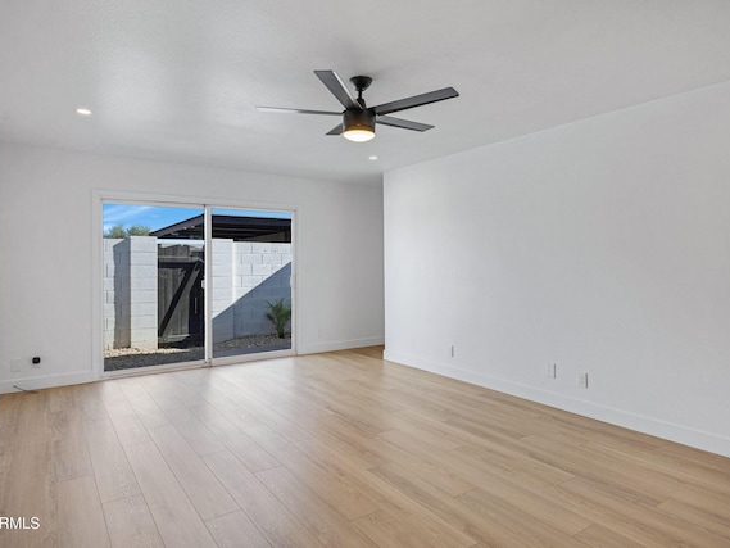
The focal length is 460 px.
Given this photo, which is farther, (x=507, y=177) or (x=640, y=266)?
(x=507, y=177)

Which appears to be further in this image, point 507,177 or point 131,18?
point 507,177

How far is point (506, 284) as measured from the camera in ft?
14.7

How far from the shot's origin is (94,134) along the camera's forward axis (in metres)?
4.12

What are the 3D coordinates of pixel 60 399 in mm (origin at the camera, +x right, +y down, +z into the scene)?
(-2836, 1172, 4218)

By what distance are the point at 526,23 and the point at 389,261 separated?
382 cm

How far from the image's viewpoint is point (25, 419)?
12.0 ft

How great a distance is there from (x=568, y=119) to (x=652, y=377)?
2134 millimetres

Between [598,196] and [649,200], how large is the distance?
393 millimetres

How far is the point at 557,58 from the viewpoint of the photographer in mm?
2710

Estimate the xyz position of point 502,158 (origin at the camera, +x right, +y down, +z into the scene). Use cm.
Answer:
(135, -114, 450)

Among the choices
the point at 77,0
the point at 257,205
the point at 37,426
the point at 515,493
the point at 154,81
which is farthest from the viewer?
the point at 257,205

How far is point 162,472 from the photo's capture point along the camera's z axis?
2.72m

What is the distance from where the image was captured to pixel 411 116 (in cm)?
372

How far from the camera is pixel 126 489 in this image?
2.52 meters

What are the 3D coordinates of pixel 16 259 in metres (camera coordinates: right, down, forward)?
(-3.45, -0.14, 4.46)

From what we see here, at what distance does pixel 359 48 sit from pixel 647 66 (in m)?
1.77

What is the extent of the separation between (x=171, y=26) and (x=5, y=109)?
7.10 feet

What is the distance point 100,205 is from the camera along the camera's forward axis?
4.93 metres

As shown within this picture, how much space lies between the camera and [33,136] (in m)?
4.21

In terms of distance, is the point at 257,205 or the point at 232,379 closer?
the point at 232,379

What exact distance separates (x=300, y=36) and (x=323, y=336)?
4.69 metres

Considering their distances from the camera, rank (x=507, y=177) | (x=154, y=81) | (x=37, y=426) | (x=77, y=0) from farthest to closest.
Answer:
(x=507, y=177) → (x=37, y=426) → (x=154, y=81) → (x=77, y=0)
